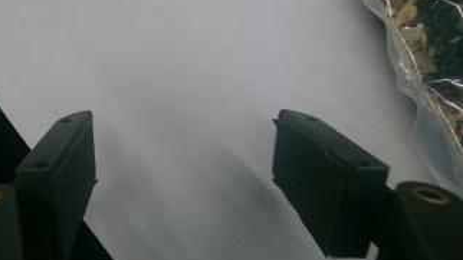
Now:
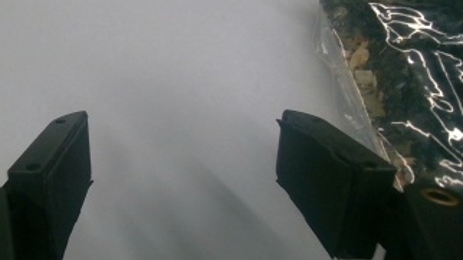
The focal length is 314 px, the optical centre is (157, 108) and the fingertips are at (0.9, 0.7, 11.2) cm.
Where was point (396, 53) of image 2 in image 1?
[449, 8]
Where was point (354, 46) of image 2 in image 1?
[400, 3]
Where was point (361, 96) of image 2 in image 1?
[410, 53]
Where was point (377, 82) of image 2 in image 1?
[427, 39]
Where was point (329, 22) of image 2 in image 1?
out of view
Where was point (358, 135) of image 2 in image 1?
[413, 89]
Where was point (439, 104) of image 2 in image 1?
out of view
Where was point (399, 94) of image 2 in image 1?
[453, 48]
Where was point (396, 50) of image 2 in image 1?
[449, 5]
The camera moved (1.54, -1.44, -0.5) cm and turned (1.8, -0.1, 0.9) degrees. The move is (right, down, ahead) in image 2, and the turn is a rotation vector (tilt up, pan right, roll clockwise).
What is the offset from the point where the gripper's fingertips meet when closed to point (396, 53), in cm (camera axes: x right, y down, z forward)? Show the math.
In image 1: (449, 8)
Lens distortion: small
Without the rotation = (449, 8) rotated by (-1.8, 0.1, -0.9) degrees = (446, 14)
Disparity in x = 446 - 396 = 50 px
Pixels from centre = 446 - 157 = 289 px
Depth = (focal length * move right - pixels from centre * move ahead) / disparity = (314 * 1.54 - 289 * (-0.5)) / 50 = (483.56 - (-144.5)) / 50 = 628.06 / 50 = 12.6 cm
Right of the camera = (x - centre x) * depth / focal length = (396 - 157) * 12.6 / 314 = 9.6 cm
Down from the camera = (y - centre y) * depth / focal length = (53 - 108) * 12.6 / 314 = -2.2 cm
Offset = (right, down, depth) - fingertips = (9.6, -2.2, 12.6) - (0.9, 0.7, 11.2) = (8.7, -2.9, 1.4) cm
Would the fingertips close on that exact spot? no
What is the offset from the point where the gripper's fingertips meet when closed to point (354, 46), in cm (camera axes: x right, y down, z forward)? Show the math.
In image 1: (400, 3)
Lens distortion: small
Without the rotation = (400, 3) rotated by (-1.8, 0.1, -0.9) degrees = (397, 10)
Disparity in x = 397 - 354 = 43 px
Pixels from centre = 397 - 157 = 240 px
Depth = (focal length * move right - pixels from centre * move ahead) / disparity = (314 * 1.54 - 240 * (-0.5)) / 43 = (483.56 - (-120)) / 43 = 603.56 / 43 = 14.0 cm
Right of the camera = (x - centre x) * depth / focal length = (354 - 157) * 14.0 / 314 = 8.8 cm
Down from the camera = (y - centre y) * depth / focal length = (46 - 108) * 14.0 / 314 = -2.8 cm
Offset = (right, down, depth) - fingertips = (8.8, -2.8, 14.0) - (0.9, 0.7, 11.2) = (7.9, -3.5, 2.8) cm
Would the fingertips close on that exact spot? no
